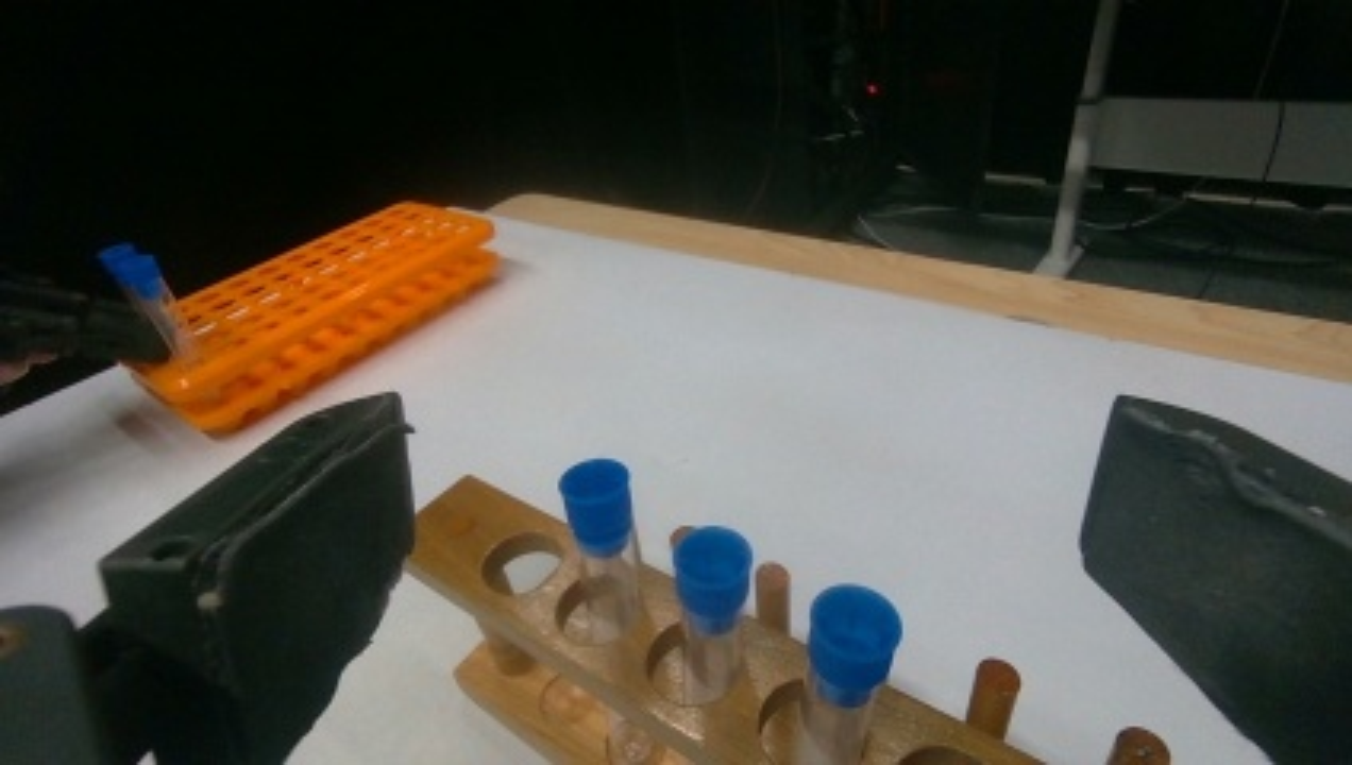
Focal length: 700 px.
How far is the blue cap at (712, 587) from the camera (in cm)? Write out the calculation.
Actual size ≈ 2.1 cm
Edges: (712, 527), (712, 632)
Size in the image = 632 − 527 = 105 px
Depth = focal length × actual size / size in the image = 700 × 2.1 / 105 = 14.0 cm
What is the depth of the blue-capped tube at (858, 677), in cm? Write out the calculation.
Actual size ≈ 1.4 cm
Edges: (810, 672), (886, 681)
Size in the image = √((886 − 810)² + (681 − 672)²) = 77 px
Depth = focal length × actual size / size in the image = 700 × 1.4 / 77 = 12.7 cm
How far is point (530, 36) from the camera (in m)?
1.53
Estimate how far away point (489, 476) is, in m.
0.36
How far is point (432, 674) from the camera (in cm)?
26.7
